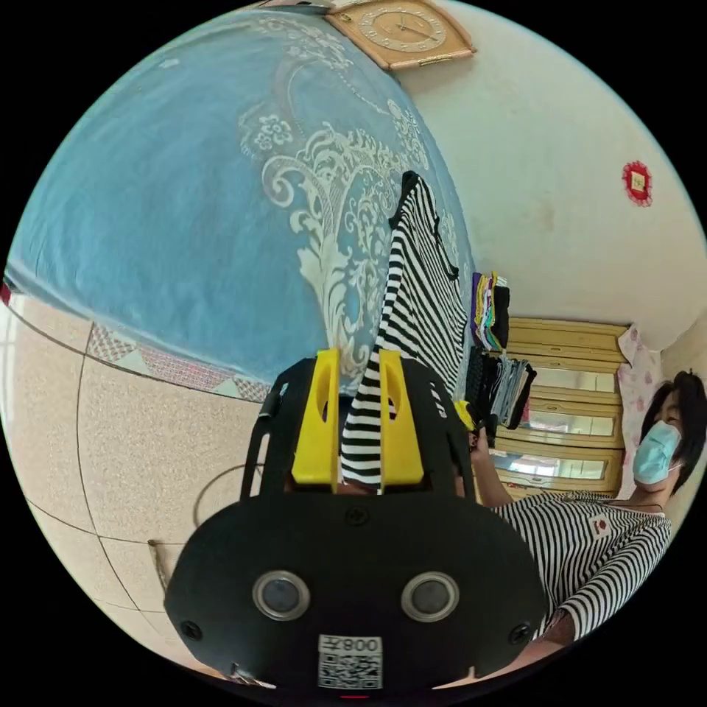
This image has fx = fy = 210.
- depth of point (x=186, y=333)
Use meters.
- It's roughly 0.092 m from the lens.
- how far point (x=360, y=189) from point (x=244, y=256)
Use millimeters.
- It's about 167 mm.
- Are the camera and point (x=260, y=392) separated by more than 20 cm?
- yes
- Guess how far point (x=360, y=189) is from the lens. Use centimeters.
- Somewhere near 18.3 cm.
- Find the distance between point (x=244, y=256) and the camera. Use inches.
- Its depth is about 4.0 in.
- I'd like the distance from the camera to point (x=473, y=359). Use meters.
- The camera is 0.917 m from point (x=473, y=359).
